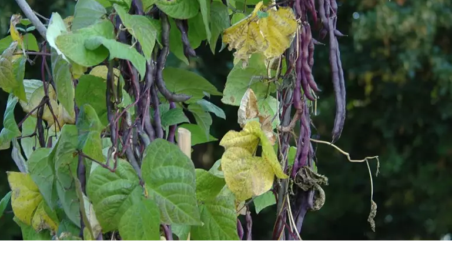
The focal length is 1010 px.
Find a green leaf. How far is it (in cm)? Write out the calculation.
Pixel: (67, 171)
Edges: (65, 124), (77, 226)
Apparent span = sqrt((77 - 65)^2 + (226 - 124)^2) = 103 px
Actual span: about 18.1 cm
Distance from the camera = focal length * actual span / apparent span = 1010 * 18.1 / 103 = 177.5 cm
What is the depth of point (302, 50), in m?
1.954
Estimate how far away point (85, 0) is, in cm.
187.3
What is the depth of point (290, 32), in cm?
192.8
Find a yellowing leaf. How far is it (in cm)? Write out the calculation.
Pixel: (262, 33)
Edges: (228, 45), (296, 22)
Apparent span = sqrt((296 - 228)^2 + (45 - 22)^2) = 72 px
Actual span: about 13.8 cm
Distance from the camera = focal length * actual span / apparent span = 1010 * 13.8 / 72 = 193.6 cm
